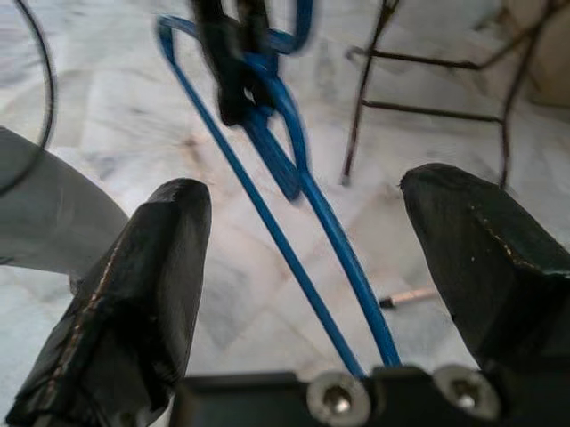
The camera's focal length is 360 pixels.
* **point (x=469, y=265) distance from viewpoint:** 7.1 centimetres.
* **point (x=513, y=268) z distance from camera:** 6.0 centimetres.
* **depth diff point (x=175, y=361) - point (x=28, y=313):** -69.4 centimetres.
